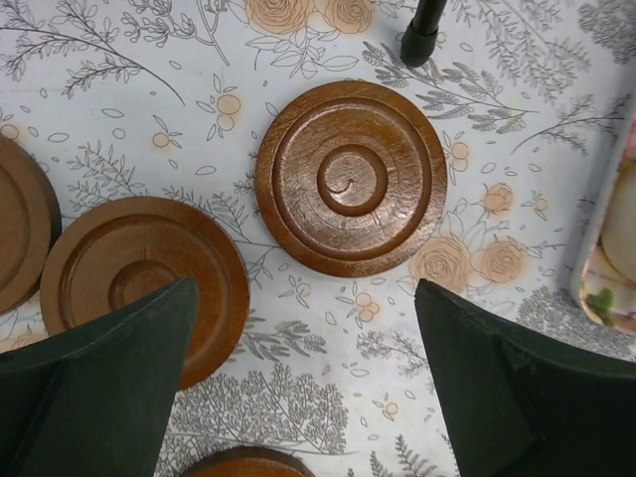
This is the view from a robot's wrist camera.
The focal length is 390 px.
To reach the coaster at x=352, y=163, the floral tray at x=606, y=295 would have to move horizontally in the image, toward the left.
The vertical direction in the picture that takes the floral tray at x=606, y=295 to the coaster at x=352, y=163 is up.
